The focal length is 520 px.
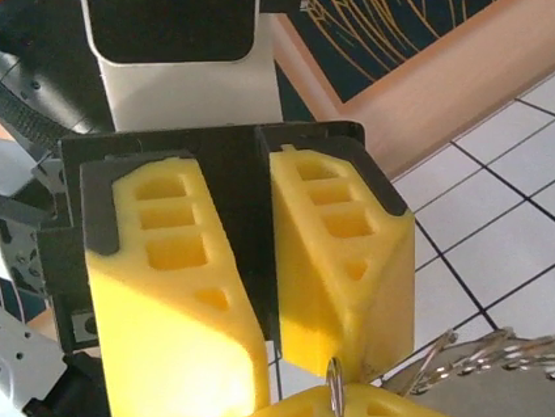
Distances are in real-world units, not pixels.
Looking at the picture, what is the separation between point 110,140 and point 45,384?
368 mm

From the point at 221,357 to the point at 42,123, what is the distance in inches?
6.32

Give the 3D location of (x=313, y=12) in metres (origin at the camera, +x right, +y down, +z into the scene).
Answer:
(0.047, -0.248, 0.660)

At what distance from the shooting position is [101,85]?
0.205 m

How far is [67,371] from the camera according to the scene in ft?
1.498

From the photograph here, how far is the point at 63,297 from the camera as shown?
5.92 inches

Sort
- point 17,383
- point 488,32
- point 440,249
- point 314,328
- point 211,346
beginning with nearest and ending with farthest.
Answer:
point 211,346
point 314,328
point 17,383
point 440,249
point 488,32

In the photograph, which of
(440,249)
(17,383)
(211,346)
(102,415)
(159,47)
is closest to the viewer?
(211,346)

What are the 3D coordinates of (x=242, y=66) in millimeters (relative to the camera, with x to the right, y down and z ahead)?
(-9, -40, 147)

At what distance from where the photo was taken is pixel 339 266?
0.096 meters

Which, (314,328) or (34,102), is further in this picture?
(34,102)

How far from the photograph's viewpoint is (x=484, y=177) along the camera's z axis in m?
0.558

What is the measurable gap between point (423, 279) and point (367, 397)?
1.401ft

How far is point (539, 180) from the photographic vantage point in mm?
494

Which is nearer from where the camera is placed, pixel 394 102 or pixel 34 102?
pixel 34 102

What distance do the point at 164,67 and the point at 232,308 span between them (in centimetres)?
8.1

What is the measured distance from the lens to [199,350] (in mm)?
85

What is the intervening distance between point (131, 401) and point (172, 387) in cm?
1.1

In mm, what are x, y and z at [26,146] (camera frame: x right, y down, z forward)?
(-107, -27, 234)

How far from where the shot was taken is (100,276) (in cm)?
9.0

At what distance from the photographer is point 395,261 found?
0.100 meters

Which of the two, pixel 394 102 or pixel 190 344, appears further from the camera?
pixel 394 102

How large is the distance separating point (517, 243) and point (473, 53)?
0.347 m
